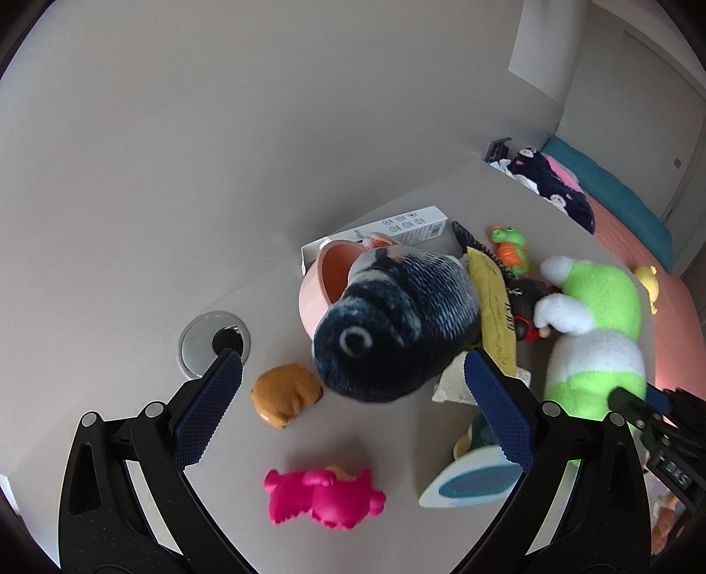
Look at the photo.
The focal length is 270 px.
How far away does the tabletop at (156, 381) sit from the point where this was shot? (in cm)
16.7
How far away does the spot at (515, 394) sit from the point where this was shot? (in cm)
7.0
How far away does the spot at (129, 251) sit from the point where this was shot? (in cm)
15.8
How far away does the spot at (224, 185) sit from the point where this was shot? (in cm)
19.3
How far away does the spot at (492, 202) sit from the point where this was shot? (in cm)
38.7
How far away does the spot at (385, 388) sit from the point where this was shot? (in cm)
10.0
